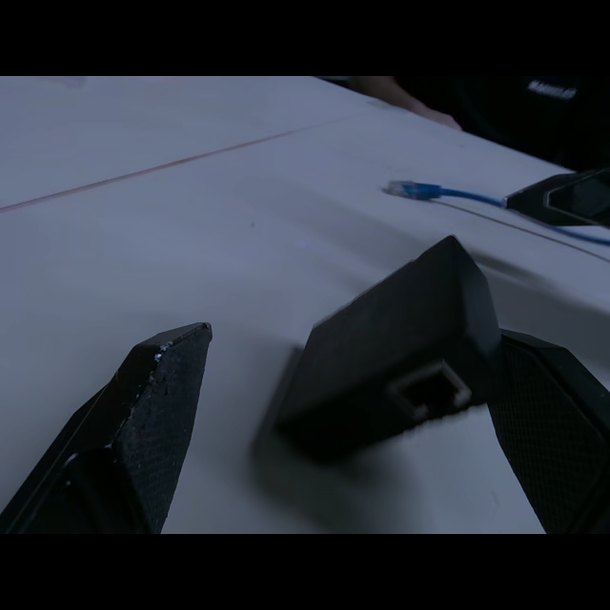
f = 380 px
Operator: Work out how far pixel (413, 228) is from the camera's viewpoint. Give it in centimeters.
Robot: Around 23.2 centimetres.
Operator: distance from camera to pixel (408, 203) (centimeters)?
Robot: Pixel (408, 203) sits about 26.4 centimetres away.
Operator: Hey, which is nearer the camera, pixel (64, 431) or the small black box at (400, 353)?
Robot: Pixel (64, 431), I think.
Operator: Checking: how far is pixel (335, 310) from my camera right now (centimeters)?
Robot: 14.9 centimetres.
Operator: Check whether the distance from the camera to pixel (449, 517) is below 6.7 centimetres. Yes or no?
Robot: No.
